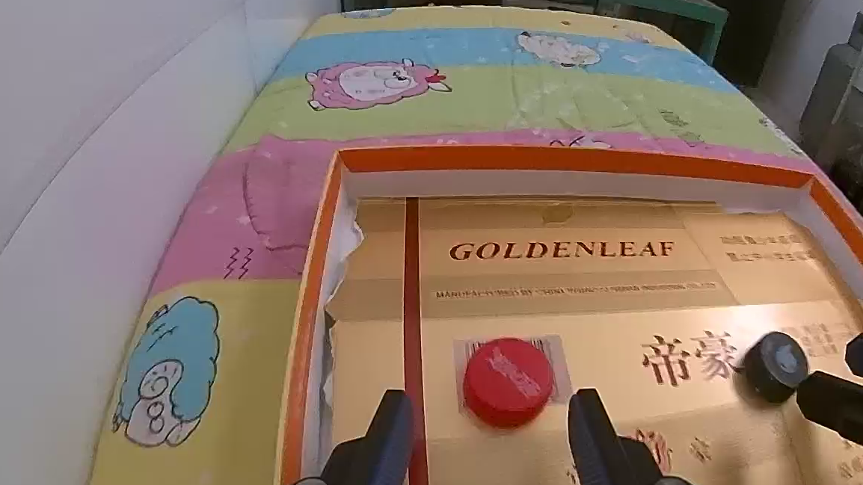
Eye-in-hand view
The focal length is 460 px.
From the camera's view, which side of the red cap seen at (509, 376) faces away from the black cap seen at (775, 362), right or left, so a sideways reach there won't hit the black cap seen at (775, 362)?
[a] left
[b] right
[a]
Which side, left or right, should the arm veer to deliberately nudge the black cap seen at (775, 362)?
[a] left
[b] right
[b]
